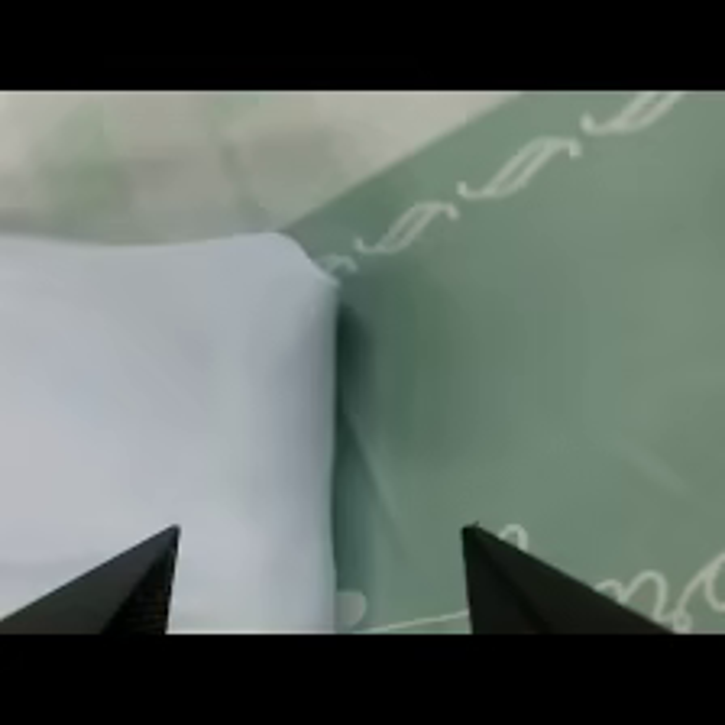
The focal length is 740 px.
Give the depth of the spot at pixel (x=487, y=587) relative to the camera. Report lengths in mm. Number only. 176
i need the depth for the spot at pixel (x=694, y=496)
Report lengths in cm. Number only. 19.6
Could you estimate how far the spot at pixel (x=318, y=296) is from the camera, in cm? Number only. 24.2
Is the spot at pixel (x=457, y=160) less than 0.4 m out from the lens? yes
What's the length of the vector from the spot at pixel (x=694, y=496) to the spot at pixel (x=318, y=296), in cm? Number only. 12.4
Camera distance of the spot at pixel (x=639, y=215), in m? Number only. 0.193
